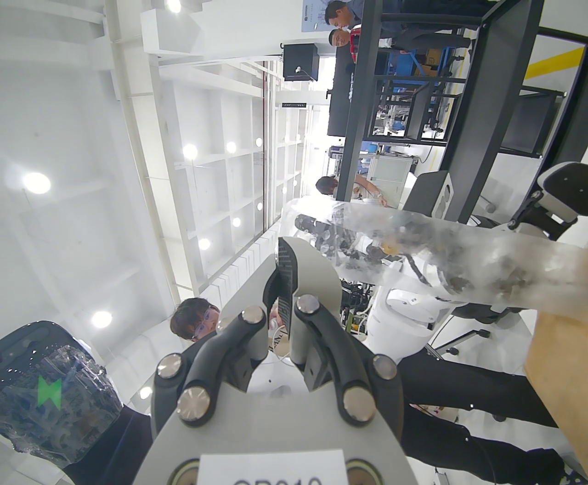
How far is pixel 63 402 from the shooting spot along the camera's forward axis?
28.2cm

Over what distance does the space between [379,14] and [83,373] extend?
3.199 ft

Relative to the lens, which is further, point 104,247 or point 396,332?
point 104,247

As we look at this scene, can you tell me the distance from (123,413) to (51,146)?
3.412 meters

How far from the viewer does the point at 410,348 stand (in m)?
0.389

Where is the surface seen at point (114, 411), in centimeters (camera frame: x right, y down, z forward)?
(-27.6, 27.1, 32.1)

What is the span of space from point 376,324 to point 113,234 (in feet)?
12.414

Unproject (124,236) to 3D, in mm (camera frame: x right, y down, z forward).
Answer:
(-2467, -8, 3214)

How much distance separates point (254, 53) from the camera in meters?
2.915

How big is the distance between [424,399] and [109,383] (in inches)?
31.98

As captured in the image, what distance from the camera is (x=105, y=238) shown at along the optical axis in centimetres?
298.4

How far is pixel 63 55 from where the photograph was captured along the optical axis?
2.199 meters

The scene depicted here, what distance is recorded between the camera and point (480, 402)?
0.599m

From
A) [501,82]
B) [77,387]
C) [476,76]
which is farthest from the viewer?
[476,76]

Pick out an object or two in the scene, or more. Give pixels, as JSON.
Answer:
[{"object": "dirt-flecked tape", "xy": [436, 258]}]

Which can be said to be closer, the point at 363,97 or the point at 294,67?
the point at 363,97

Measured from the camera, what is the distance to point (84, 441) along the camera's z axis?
11.17 inches

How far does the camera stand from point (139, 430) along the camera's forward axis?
1.154 ft
